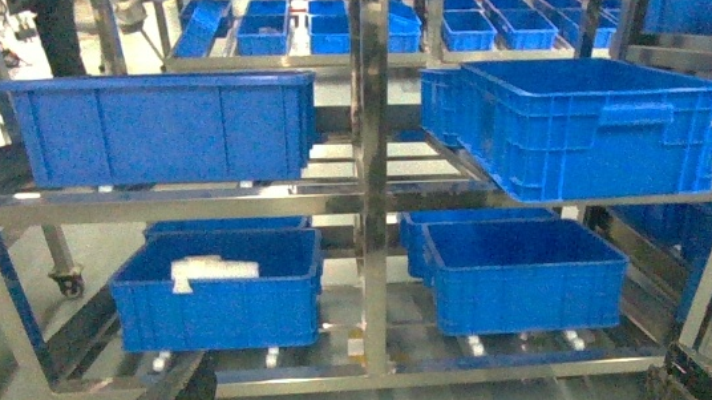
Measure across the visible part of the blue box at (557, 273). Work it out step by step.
True size: about 42.6 cm
Endpoints: (434, 280), (626, 270)
Apparent size = sqrt((626 - 434)^2 + (280 - 270)^2) = 192 px
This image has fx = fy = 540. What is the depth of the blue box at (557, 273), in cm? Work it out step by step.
Distance = focal length * true size / apparent size = 540 * 42.6 / 192 = 119.8 cm
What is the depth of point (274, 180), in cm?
93.1
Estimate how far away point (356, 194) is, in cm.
88.9
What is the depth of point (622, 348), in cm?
119.8
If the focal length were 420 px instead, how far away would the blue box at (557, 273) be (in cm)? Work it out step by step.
Distance = focal length * true size / apparent size = 420 * 42.6 / 192 = 93.2 cm
